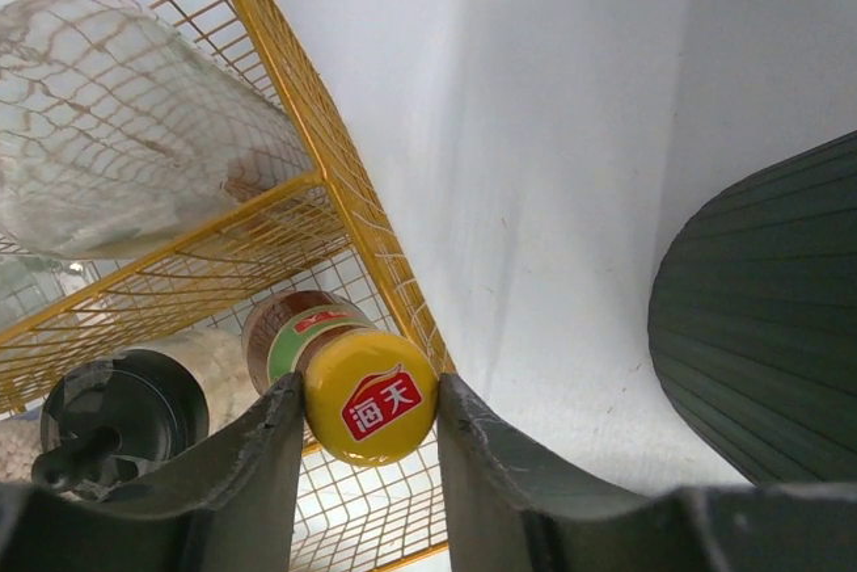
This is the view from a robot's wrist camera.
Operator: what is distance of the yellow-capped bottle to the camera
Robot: ~0.131 metres
